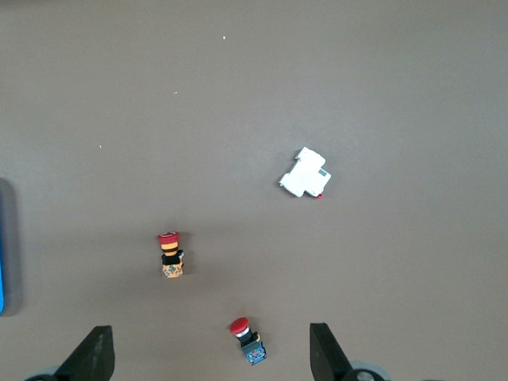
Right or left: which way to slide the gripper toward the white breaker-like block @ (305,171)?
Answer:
I'd say right.
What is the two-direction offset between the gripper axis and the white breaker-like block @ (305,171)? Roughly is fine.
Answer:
In the tool frame, pointing the fingers straight at the white breaker-like block @ (305,171) calls for a shift of 14 cm to the right and 8 cm up.
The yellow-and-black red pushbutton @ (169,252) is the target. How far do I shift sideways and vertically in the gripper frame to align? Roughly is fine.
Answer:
It's 10 cm to the left and 7 cm down in the gripper's frame.
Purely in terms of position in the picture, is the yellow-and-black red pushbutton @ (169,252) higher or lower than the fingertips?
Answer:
The yellow-and-black red pushbutton @ (169,252) is higher in the picture.
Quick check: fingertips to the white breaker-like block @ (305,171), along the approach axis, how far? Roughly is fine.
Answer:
41 cm or so.
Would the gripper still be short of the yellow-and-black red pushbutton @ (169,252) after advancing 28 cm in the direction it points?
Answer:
yes
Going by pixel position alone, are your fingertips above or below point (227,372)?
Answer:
In the camera image, the fingertips are above point (227,372).
